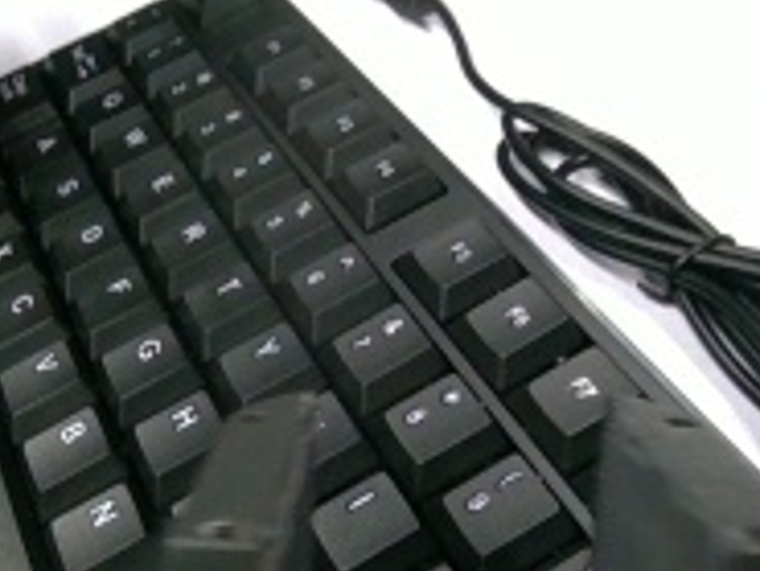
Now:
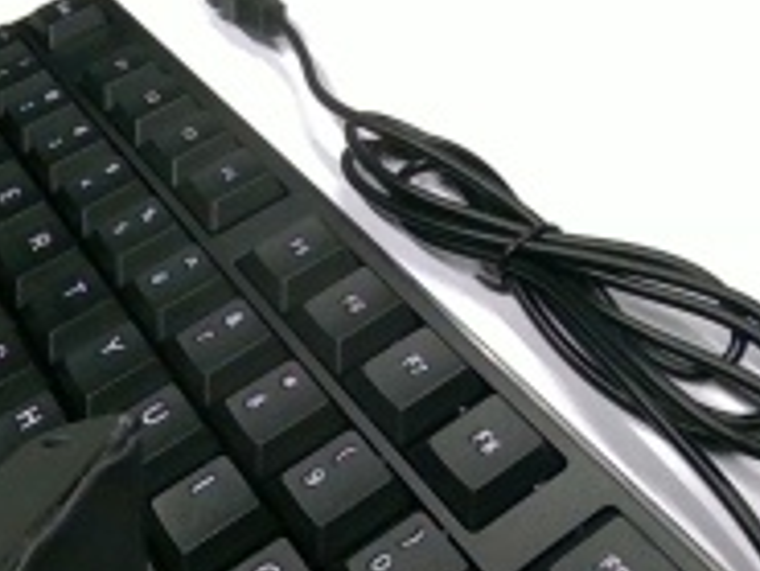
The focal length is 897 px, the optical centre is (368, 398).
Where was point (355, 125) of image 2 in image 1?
[512, 116]
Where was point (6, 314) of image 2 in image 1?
[160, 307]
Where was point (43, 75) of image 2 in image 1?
[194, 56]
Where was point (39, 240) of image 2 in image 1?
[192, 232]
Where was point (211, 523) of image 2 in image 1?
[370, 544]
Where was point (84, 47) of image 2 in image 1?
[235, 26]
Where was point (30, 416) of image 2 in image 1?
[187, 417]
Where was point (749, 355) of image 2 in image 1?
out of view
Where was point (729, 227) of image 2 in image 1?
out of view
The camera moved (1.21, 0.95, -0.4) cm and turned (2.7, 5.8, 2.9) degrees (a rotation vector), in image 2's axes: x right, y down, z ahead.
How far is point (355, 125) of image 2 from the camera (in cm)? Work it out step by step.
Match in image 1: (512, 116)
Lens distortion: small
Without the rotation = (512, 116) rotated by (-2.7, -5.8, -2.9) degrees = (406, 160)
Parallax in x = 406 - 355 = 51 px
Pixels from centre = 406 - 368 = 38 px
Depth = (focal length × move right - pixels from centre × move ahead) / parallax = (897 × 1.21 - 38 × (-0.4)) / 51 = (1085.37 - (-15.2)) / 51 = 1100.57 / 51 = 21.6 cm
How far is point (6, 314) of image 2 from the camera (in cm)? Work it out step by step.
Match in image 1: (160, 307)
Lens distortion: small
Without the rotation = (160, 307) rotated by (-2.7, -5.8, -2.9) degrees = (59, 361)
Parallax in x = 59 - 6 = 53 px
Pixels from centre = 59 - 368 = -309 px
Depth = (focal length × move right - pixels from centre × move ahead) / parallax = (897 × 1.21 - (-309) × (-0.4)) / 53 = (1085.37 - 123.6) / 53 = 961.77 / 53 = 18.1 cm
